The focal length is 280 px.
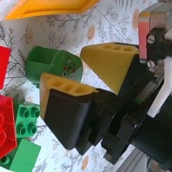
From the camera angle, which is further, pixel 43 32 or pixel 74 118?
pixel 43 32

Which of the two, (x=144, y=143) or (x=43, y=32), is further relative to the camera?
(x=43, y=32)

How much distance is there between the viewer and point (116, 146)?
0.225 m

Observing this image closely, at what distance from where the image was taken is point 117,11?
444 millimetres

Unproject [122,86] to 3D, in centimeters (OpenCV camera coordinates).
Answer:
(3.8, 0.0, 29.5)

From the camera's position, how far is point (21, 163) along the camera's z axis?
10.74 inches

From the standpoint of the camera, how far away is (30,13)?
8.44 inches

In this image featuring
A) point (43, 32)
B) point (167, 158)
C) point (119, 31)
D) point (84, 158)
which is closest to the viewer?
point (167, 158)

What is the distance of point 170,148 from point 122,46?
120 mm

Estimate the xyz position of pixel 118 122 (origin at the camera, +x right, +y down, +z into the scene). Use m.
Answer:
(0.025, 0.029, 0.221)

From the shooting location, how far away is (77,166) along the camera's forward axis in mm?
420

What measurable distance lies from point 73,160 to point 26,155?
0.139 meters

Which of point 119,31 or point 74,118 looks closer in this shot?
point 74,118

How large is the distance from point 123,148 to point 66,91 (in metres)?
0.064

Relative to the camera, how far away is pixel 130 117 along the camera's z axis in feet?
0.681

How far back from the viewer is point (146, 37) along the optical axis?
0.193 meters

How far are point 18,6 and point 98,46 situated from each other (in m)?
0.134

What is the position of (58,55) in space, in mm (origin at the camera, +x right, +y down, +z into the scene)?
(-26, -29, 263)

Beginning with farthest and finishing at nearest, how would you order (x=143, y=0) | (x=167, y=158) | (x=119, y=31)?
(x=143, y=0)
(x=119, y=31)
(x=167, y=158)

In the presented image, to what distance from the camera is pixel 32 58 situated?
272 millimetres

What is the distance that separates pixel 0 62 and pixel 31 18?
0.279 ft

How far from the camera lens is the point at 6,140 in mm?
239

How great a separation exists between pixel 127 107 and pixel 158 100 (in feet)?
0.077
